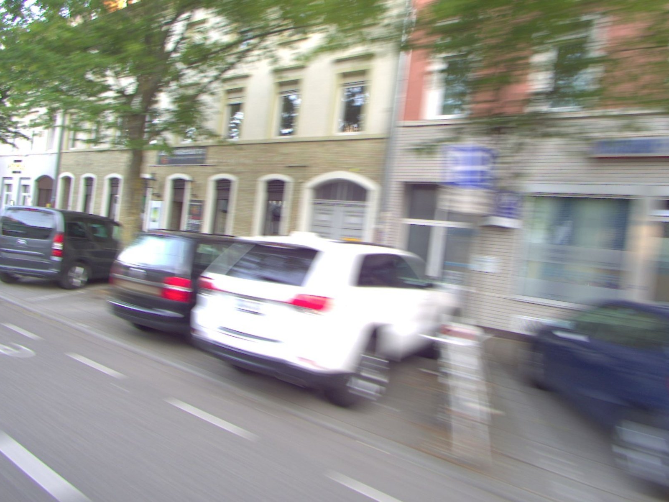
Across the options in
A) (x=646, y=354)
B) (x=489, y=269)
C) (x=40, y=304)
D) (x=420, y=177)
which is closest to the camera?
(x=646, y=354)

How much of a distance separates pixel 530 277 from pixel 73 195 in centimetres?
2095

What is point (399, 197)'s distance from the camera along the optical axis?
11112 mm

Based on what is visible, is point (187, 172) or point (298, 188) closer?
point (298, 188)

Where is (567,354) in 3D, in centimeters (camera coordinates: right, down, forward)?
(274, 116, 474)

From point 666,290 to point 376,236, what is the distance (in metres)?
6.41

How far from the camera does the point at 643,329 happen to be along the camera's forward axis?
13.3 feet

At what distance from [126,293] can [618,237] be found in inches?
364

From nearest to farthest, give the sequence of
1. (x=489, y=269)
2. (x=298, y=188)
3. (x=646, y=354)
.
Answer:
(x=646, y=354)
(x=489, y=269)
(x=298, y=188)

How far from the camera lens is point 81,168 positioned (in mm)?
20530

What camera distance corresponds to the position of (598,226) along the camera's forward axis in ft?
28.3

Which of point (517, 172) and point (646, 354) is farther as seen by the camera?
point (517, 172)

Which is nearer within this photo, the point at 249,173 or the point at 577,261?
the point at 577,261

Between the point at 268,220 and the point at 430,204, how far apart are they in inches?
217

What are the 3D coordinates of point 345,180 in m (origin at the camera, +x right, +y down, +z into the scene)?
(0.32, -1.99, 12.25)

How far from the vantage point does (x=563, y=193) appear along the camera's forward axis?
894 cm

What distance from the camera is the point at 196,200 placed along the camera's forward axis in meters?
15.7

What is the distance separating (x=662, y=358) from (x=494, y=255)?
20.8ft

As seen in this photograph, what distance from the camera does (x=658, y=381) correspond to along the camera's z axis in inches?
130

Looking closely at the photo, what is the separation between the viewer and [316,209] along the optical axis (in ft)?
42.0

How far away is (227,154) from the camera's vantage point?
14896 millimetres

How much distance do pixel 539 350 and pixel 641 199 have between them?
15.9 ft

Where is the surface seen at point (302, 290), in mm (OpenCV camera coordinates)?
(-300, 358, 3932)
